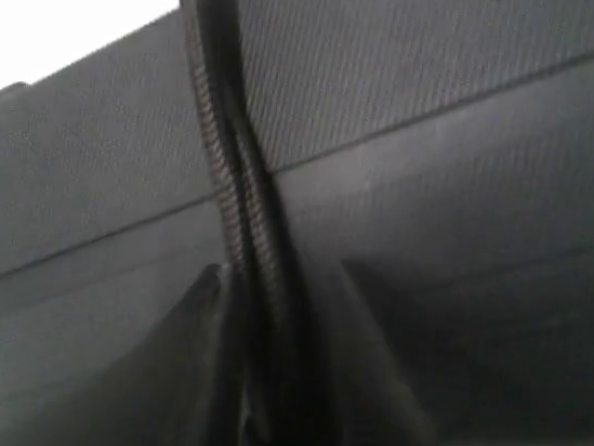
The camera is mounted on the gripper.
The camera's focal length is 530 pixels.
Please tell me the depth of the point at <356, 320> as seen from the camera. Tell me briefly.
=> Estimated at 89 mm.
What's the distance to the point at <512, 236> from the camera position? Tell me briefly.
=> 116 mm, roughly.
What depth would a depth sensor at the camera report for the point at <232, 350>? Tell me briefly.
=> Around 94 mm.
Measured from the camera, is the point at <470, 78> farther than the point at <180, 221>? True or false?
=> False.
What depth does the camera see the point at <170, 260> at? Tell me briefly.
=> Roughly 149 mm.
Checking: how far is the point at <512, 236> from the point at <470, 78>? Tell me briefly.
=> Somewhere around 35 mm.
Would you say the point at <519, 220> sits under 60 mm away from the camera? True or false?
=> False.
